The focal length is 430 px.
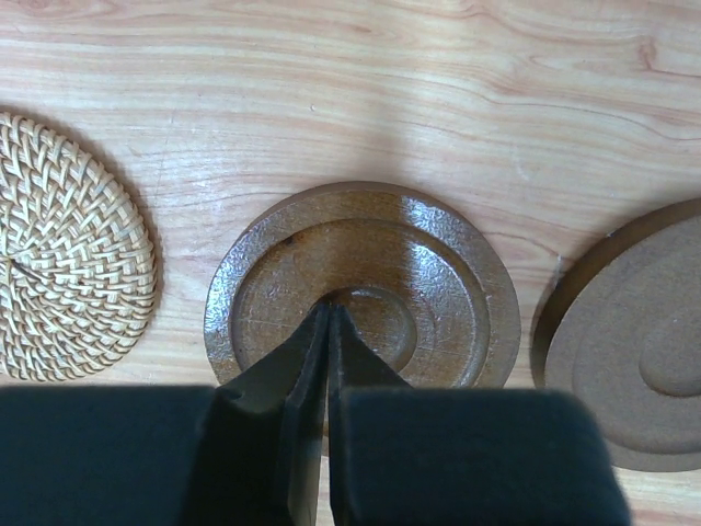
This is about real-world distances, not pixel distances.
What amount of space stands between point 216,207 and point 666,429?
0.186 meters

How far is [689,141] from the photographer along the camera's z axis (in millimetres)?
129

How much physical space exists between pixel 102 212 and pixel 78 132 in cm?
2.6

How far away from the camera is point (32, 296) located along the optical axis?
15.1 cm

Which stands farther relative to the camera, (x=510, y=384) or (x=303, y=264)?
(x=510, y=384)

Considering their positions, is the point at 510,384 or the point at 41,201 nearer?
the point at 41,201

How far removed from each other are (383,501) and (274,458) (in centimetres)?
2.8

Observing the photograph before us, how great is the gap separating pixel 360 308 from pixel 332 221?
3.2 cm

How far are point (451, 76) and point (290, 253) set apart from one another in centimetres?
7.2

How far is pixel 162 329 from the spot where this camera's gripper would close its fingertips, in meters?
0.065

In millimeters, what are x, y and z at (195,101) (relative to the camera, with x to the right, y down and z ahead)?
(-46, -48, 129)

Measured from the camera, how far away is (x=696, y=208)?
0.430 ft

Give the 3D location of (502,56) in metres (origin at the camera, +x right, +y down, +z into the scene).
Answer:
(0.045, -0.059, 0.122)

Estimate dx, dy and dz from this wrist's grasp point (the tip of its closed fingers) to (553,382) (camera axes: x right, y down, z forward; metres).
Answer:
(0.081, 0.025, 0.003)

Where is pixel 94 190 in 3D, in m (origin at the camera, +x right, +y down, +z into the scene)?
(-0.080, -0.022, 0.134)

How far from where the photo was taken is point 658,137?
5.08 inches

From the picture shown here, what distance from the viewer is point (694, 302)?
0.139 metres

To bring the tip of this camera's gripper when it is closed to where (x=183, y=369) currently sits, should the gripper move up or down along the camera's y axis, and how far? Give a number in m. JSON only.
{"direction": "down", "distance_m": 0.024}

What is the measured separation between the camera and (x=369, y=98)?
127mm

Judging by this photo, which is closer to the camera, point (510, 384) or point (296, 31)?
point (296, 31)

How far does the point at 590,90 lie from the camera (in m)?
0.125

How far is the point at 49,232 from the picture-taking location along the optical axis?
141 millimetres

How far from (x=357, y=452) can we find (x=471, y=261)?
0.112 meters

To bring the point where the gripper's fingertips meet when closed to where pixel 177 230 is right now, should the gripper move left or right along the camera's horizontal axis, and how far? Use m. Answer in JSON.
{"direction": "left", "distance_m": 0.051}

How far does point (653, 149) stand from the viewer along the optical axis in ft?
0.428
